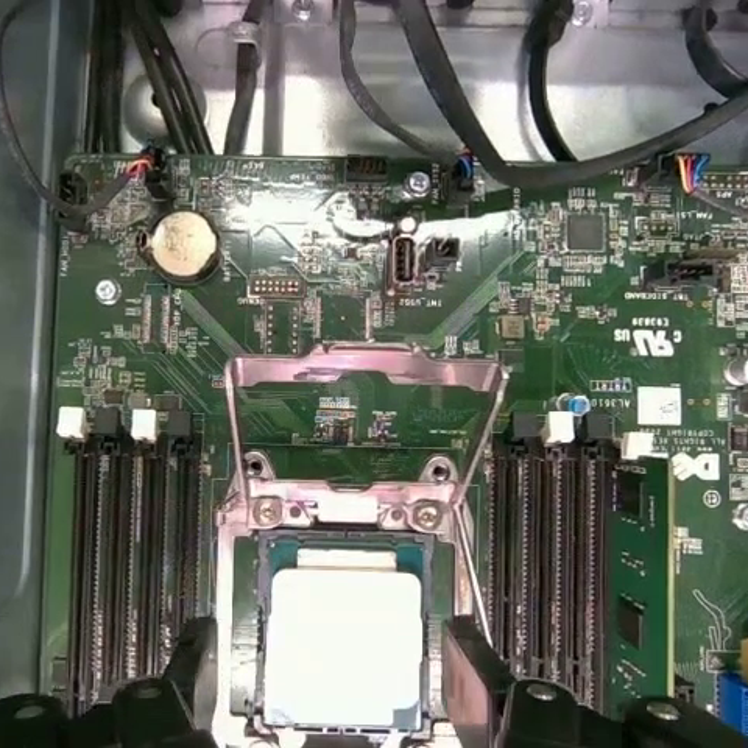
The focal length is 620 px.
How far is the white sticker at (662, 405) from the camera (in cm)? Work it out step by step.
Actual size ≈ 1.3 cm
Endpoints: (638, 405), (680, 405)
Size in pixels = 680 - 638 = 42 px
Distance = focal length × actual size / size in pixels = 620 × 1.3 / 42 = 19.2 cm
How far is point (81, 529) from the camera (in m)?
0.183
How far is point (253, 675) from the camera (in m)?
0.181
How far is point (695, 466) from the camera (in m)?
0.185
